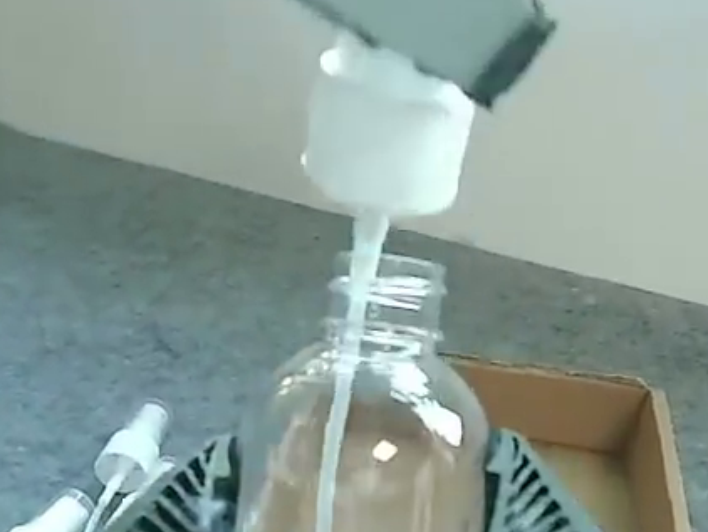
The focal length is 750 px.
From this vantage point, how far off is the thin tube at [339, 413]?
The depth is 109mm.
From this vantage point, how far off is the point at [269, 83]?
The depth is 547mm.
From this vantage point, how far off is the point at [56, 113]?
The depth is 666mm.
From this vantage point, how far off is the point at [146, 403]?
The depth is 372mm.
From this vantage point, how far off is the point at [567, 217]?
The depth is 479mm.
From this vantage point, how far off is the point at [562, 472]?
The depth is 330mm.
